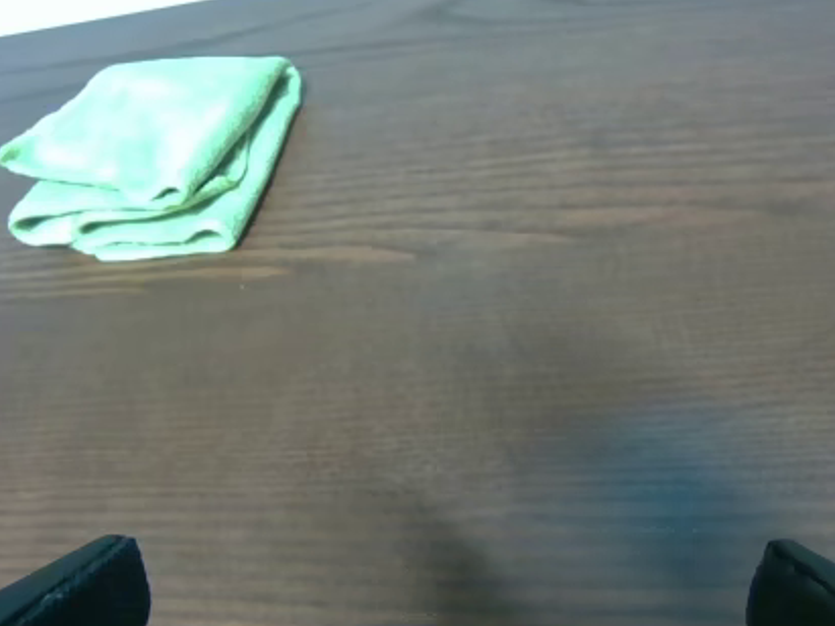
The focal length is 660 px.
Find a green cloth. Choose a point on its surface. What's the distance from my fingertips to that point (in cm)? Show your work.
Where the fingertips would meet: at (435, 574), depth ≈ 9.5 cm
Green cloth: at (149, 157), depth ≈ 35.5 cm
Forward = object depth - fingertip depth = 35.5 - 9.5 = 26.0 cm
Right of the fingertips ≈ -15.7 cm
Down from the fingertips ≈ -13.3 cm
Straight-line distance = √(forward² + right² + down²) = √(26.0² + (-15.7)² + (-13.3)²) = 33.2 cm
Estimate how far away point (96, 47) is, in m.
0.53
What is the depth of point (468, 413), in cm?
25.2
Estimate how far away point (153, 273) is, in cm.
33.4
